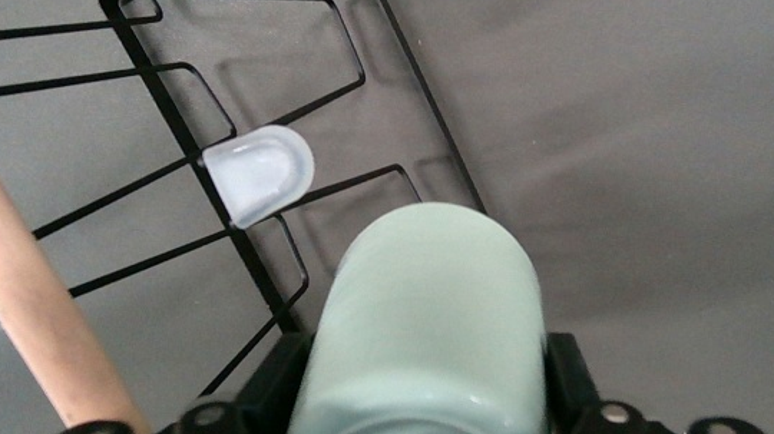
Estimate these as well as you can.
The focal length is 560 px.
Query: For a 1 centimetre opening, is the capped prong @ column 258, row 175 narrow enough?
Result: no
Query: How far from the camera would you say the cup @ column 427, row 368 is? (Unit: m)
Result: 0.121 metres
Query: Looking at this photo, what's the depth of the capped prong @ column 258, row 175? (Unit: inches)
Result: 5.1 inches
